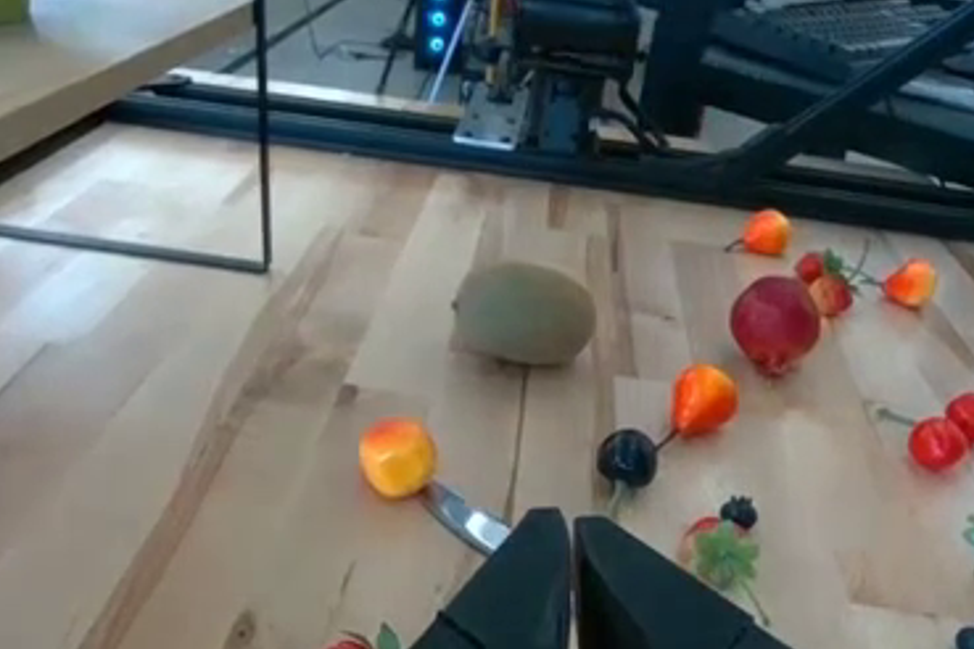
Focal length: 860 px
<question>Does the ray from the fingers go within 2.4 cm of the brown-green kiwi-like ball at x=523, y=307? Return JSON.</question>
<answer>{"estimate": false}</answer>
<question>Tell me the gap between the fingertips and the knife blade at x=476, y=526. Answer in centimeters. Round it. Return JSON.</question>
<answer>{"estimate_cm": 22}</answer>
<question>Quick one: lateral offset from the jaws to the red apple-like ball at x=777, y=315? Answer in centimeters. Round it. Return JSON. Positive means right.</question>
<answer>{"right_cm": 14}</answer>
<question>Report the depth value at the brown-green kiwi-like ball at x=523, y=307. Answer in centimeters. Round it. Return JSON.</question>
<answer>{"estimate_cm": 42}</answer>
